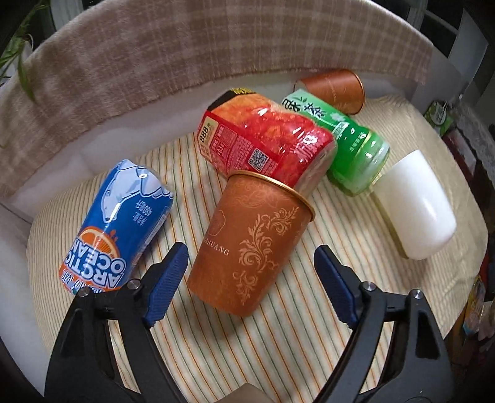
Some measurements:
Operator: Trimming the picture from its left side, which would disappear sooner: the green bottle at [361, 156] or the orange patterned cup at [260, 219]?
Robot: The orange patterned cup
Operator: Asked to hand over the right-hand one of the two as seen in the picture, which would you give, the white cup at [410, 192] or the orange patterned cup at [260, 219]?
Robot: The white cup
